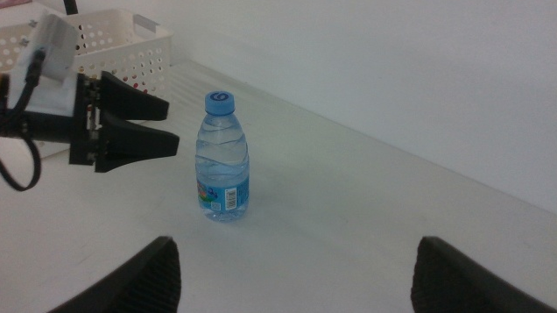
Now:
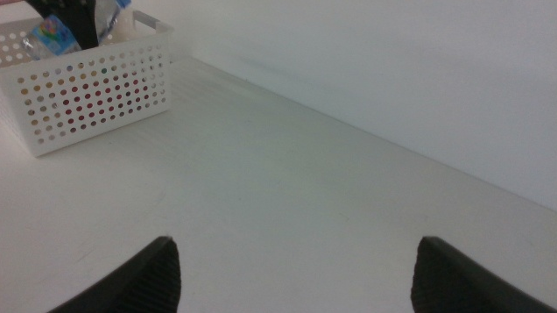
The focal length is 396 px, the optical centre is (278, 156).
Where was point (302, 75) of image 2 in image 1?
[302, 78]
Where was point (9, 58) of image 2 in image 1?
[10, 61]
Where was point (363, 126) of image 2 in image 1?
[362, 128]
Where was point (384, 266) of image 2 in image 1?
[385, 267]
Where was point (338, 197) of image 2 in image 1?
[338, 199]
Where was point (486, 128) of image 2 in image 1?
[486, 129]
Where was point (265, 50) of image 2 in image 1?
[265, 53]
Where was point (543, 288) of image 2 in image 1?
[544, 289]
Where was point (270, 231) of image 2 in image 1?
[270, 233]
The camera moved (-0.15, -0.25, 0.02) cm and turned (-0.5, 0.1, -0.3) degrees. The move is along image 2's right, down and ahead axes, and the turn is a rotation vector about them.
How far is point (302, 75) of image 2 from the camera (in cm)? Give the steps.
Same point in image 1: (302, 78)
Lens distortion: small
Corrected for the turn = (302, 78) rotated by (0.5, -0.1, 0.3) degrees = (302, 75)
Parallax in x = 302 - 302 = 0 px, too small to triangulate
Depth ≈ 74.9 cm
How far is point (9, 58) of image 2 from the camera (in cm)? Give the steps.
Same point in image 1: (10, 61)
Lens distortion: small
Corrected for the turn = (10, 61) rotated by (0.5, -0.1, 0.3) degrees = (9, 56)
Parallax in y = 56 - 58 = -2 px, too small to triangulate
Depth ≈ 64.3 cm
